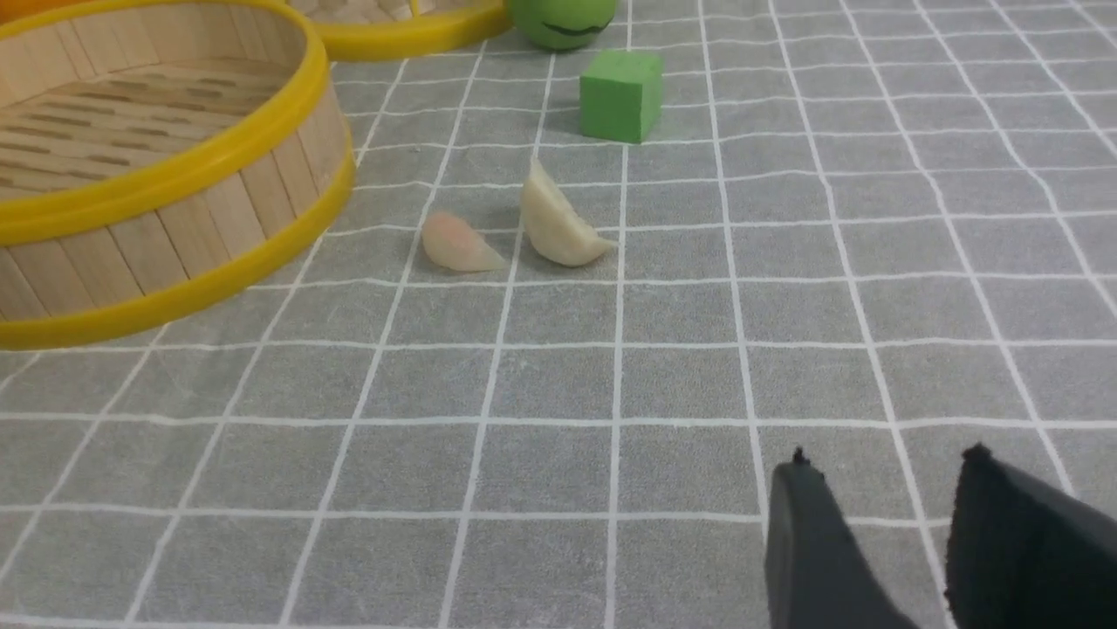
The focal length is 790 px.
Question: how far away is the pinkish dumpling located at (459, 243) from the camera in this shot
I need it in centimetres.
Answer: 35.1 centimetres.

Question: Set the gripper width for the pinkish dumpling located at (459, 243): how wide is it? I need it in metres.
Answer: 0.022 metres.

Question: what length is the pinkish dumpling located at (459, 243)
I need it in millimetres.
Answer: 35 millimetres.

